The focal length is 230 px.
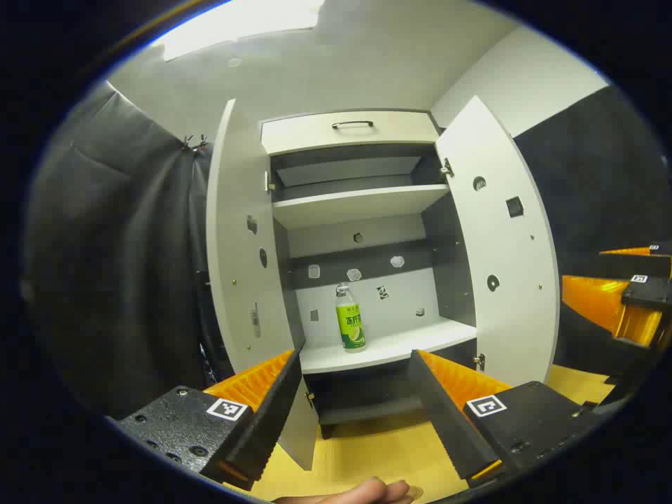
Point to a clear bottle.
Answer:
(350, 318)

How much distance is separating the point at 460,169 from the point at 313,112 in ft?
1.45

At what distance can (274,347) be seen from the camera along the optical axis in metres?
0.33

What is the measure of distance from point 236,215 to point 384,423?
640 mm

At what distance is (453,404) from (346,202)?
53.6 cm

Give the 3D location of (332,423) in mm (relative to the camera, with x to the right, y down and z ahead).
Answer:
(-22, 486, 404)

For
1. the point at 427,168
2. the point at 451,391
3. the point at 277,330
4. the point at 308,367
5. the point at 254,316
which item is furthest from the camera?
the point at 427,168

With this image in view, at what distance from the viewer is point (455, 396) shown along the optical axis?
75mm

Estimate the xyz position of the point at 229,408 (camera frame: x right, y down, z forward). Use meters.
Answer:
(-0.046, 0.073, 0.063)

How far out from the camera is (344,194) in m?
0.52

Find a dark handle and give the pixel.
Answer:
[354,122]

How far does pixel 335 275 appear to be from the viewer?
71.1 centimetres

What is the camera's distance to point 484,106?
27.3 cm

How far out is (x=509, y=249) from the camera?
31.9 cm

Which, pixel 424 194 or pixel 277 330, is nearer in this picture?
pixel 277 330

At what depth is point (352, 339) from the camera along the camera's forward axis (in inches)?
20.62

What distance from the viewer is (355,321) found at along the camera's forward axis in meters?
0.53

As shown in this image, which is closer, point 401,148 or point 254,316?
point 254,316

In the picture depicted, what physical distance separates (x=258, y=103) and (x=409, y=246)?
2017 mm
